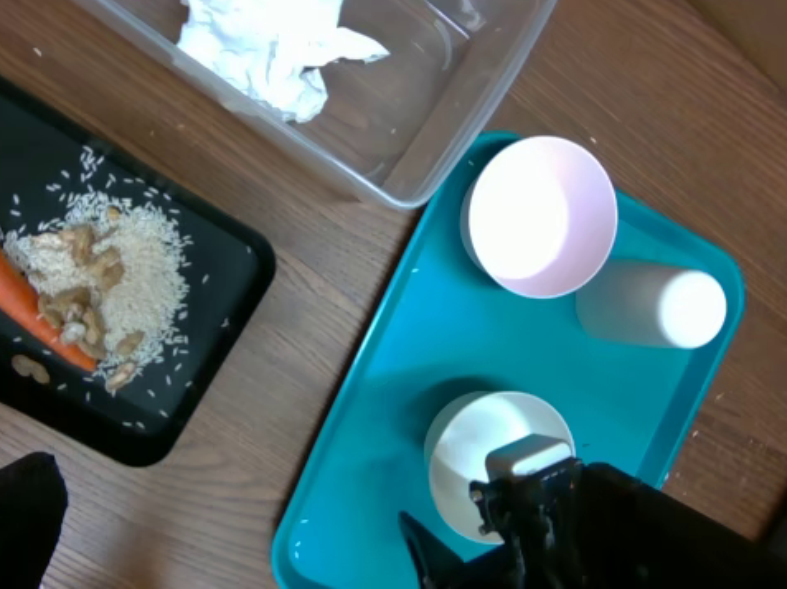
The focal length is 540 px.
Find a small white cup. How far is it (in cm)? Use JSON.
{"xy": [650, 302], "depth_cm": 38.8}
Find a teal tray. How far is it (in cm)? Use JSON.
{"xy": [624, 390], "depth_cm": 47.3}
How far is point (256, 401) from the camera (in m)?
0.422
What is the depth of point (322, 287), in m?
0.423
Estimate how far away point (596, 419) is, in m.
0.471
